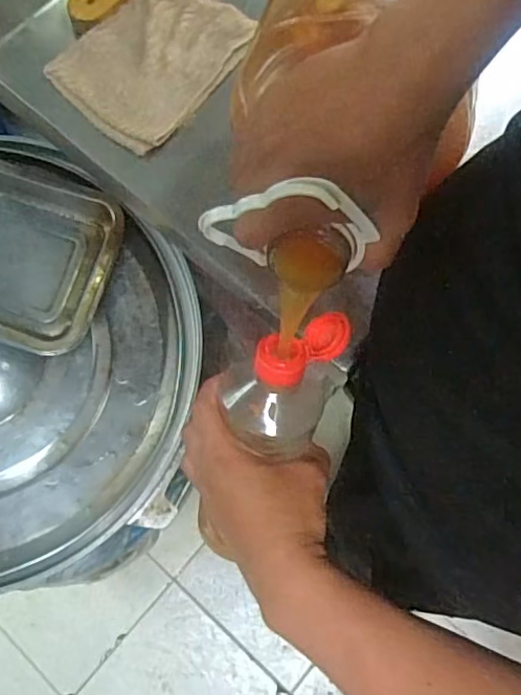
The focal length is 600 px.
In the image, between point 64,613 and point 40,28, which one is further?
point 64,613

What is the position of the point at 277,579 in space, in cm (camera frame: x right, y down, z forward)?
(0.9, 13.6, 35.5)

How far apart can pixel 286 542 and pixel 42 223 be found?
45.0cm

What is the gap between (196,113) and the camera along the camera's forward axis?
534 millimetres

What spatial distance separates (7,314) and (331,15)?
0.43m

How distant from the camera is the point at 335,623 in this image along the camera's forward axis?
330 mm

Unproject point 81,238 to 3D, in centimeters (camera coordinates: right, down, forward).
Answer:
(-19.7, -12.0, 63.7)

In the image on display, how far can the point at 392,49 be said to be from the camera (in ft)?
0.96

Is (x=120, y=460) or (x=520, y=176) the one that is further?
(x=120, y=460)

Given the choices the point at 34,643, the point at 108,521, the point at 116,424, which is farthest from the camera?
the point at 34,643

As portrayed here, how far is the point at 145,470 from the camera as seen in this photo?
1.883 feet

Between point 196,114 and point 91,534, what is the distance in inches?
15.61

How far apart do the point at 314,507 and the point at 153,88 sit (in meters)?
0.39

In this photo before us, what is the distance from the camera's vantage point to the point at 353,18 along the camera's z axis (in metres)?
0.34

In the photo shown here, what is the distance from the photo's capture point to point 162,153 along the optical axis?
52.2 cm

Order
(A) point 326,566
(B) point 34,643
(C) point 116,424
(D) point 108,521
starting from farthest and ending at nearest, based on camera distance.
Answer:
(B) point 34,643, (C) point 116,424, (D) point 108,521, (A) point 326,566

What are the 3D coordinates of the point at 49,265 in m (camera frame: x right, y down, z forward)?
(-0.228, -0.089, 0.625)

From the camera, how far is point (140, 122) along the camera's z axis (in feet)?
1.73

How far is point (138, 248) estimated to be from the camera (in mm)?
651

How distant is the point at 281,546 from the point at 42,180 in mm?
461

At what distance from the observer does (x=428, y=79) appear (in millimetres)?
288

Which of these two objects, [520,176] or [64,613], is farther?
[64,613]

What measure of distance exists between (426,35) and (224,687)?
1133mm
